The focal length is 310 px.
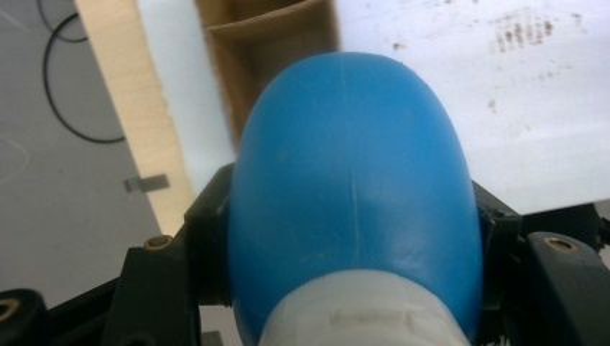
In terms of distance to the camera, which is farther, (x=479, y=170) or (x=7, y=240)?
(x=7, y=240)

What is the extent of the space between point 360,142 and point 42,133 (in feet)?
4.570

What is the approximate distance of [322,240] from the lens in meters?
0.064

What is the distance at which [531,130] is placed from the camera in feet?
1.323

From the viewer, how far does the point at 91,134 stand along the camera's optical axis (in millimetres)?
1086

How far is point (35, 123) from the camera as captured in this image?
3.548 feet

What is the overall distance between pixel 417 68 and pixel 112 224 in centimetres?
122.0

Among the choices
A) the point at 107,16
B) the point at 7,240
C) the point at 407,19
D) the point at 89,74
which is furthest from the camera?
the point at 7,240

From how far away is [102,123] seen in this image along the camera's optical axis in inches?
42.21

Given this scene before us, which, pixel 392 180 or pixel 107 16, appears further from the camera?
pixel 107 16

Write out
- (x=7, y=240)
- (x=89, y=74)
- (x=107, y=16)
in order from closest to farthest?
1. (x=107, y=16)
2. (x=89, y=74)
3. (x=7, y=240)

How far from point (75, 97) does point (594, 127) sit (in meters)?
1.343

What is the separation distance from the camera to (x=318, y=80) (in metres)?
0.081

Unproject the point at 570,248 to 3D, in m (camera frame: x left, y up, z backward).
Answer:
(-0.059, -0.017, -0.069)

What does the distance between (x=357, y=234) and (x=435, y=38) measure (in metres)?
0.389

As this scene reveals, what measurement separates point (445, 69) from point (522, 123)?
126 mm

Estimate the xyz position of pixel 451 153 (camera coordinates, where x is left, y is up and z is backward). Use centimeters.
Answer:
(-3.6, 0.5, -7.6)

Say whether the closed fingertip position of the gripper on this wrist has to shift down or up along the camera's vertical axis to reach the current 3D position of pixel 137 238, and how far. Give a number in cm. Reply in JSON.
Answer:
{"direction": "down", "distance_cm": 24.3}

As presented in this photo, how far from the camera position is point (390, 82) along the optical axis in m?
0.080

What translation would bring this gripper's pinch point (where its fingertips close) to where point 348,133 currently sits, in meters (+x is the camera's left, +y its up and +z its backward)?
(0.000, 0.017, 0.042)

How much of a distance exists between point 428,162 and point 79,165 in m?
1.343

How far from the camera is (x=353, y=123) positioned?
0.072 m

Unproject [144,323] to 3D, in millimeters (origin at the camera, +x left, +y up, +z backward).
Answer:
(27, -25, -52)

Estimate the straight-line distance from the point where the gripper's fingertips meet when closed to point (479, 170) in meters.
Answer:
0.381

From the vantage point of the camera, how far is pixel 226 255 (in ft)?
0.253

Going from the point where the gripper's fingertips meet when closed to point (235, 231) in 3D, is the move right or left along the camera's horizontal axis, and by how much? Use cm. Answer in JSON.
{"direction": "left", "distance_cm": 2.6}
